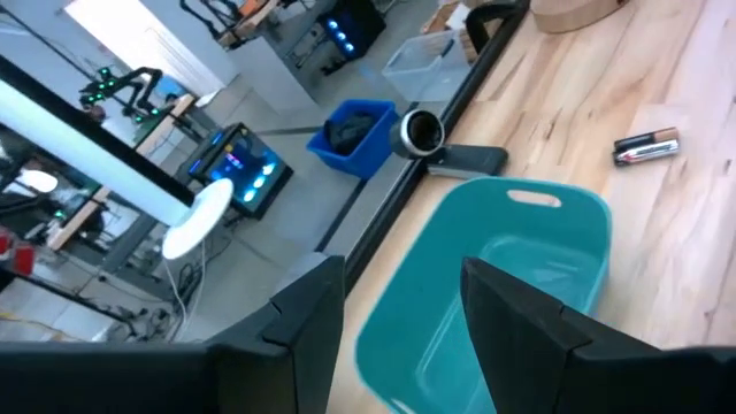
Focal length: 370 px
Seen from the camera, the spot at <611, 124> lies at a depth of 0.39 m.
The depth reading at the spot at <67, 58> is 3.61 m.
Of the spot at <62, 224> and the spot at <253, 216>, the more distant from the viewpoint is the spot at <253, 216>.
